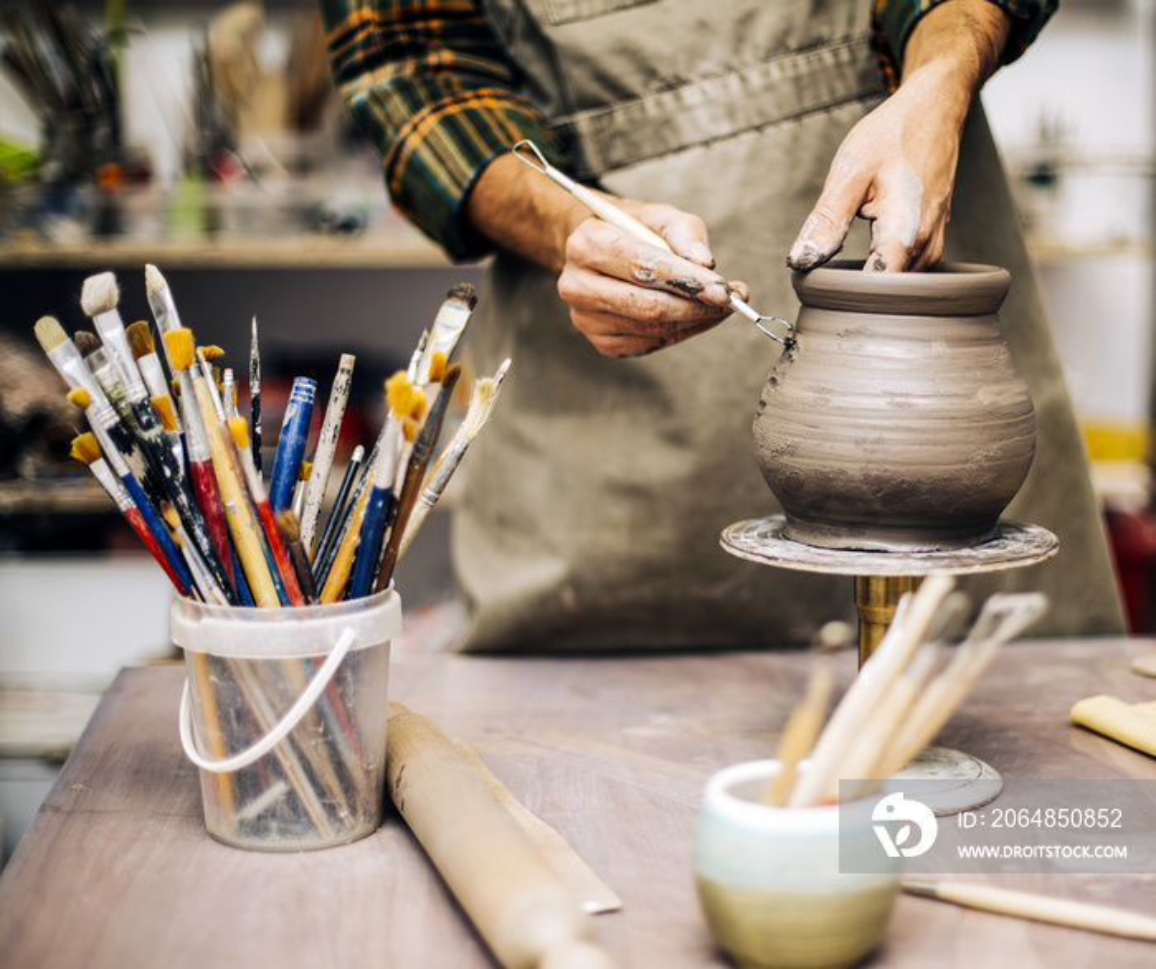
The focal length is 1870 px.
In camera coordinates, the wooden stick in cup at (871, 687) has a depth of 91 centimetres.
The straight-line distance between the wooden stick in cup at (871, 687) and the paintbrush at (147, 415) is 43 centimetres.
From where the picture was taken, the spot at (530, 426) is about 151 centimetres away.
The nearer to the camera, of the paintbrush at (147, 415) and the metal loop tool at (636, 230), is the paintbrush.
